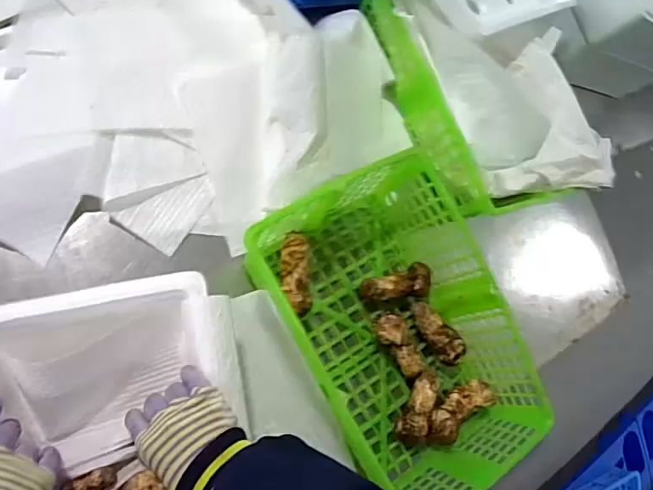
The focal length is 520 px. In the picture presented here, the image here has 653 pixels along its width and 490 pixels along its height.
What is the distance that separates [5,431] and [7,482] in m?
0.057

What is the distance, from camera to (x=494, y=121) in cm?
52.4

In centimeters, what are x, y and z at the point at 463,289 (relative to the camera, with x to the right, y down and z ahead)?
(15.4, 4.7, 57.7)

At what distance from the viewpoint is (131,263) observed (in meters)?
0.517

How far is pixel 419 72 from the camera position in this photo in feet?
1.921

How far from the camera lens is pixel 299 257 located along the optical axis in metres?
0.535

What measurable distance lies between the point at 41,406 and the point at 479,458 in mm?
461

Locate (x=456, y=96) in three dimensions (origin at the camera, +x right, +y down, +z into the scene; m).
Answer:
(0.140, -0.169, 0.552)

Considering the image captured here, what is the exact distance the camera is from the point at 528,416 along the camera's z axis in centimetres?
55.1

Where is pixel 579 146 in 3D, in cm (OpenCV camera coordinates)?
(31.9, -14.3, 61.1)

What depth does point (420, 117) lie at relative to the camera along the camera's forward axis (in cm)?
62.0

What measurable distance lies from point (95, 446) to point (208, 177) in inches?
11.64

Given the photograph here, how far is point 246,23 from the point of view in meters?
0.576

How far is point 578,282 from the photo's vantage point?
1.085m

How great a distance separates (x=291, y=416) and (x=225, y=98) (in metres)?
0.352

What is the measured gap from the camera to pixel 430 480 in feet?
1.742
